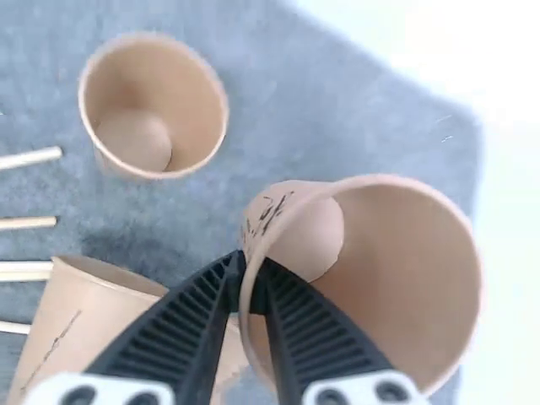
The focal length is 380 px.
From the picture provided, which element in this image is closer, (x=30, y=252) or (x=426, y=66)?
(x=30, y=252)

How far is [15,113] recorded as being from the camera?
0.25m

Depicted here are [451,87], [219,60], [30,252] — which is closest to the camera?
[30,252]

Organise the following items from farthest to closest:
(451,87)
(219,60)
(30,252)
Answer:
1. (451,87)
2. (219,60)
3. (30,252)

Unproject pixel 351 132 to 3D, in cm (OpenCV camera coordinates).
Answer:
(8.9, -7.0, 40.2)

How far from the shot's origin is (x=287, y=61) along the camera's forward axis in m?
0.37

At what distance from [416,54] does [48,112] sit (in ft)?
1.21

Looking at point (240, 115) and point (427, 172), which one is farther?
point (427, 172)

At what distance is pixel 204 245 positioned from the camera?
0.30 metres

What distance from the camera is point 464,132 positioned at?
453mm

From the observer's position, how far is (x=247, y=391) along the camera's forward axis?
1.004ft

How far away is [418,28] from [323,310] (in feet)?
1.32

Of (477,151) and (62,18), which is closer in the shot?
(62,18)

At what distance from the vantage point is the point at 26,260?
0.792 ft

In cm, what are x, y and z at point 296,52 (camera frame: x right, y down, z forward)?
(2.9, -14.4, 37.8)

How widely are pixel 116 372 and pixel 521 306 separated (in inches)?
18.85

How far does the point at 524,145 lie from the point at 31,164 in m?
0.47

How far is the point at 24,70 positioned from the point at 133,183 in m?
0.10

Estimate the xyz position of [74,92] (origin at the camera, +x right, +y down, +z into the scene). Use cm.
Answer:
(-13.4, -7.5, 27.0)

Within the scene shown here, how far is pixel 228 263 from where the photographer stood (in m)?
0.13

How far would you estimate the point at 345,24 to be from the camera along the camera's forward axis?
403 millimetres

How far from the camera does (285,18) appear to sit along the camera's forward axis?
1.228 ft

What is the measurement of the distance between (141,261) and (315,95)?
9.03 inches
